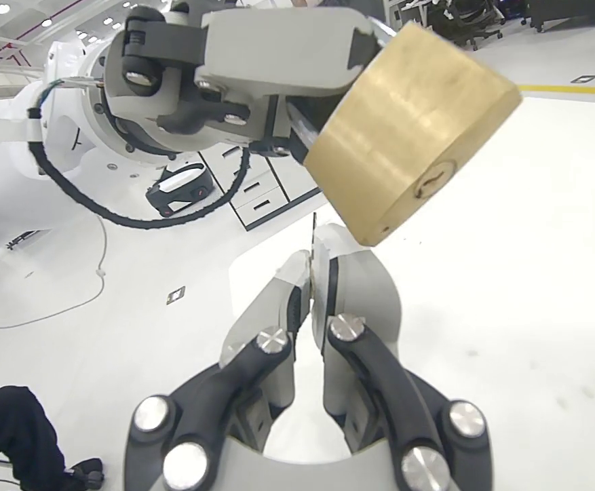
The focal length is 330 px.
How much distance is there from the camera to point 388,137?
9.5 cm

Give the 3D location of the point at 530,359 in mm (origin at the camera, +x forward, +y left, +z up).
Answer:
(228, -170, -82)

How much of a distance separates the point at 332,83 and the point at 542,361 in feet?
0.797

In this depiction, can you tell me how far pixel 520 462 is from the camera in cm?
18.7

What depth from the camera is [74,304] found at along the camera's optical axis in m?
2.912

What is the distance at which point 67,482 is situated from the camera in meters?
1.111

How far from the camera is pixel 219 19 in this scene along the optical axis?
0.354 feet

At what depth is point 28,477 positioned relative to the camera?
1.010m

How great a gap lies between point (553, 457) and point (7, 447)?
1.448 metres

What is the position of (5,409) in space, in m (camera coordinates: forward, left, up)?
(0.963, 0.946, -0.534)

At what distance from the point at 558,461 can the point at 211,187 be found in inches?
124.39

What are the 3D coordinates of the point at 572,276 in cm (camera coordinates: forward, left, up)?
(26.0, -22.8, -2.5)

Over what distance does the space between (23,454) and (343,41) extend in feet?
4.944

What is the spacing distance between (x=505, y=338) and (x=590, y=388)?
6.3cm

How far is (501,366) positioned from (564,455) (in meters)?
0.067

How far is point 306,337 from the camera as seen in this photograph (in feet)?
1.234

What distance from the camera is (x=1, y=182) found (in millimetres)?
283

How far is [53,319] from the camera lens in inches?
112.35
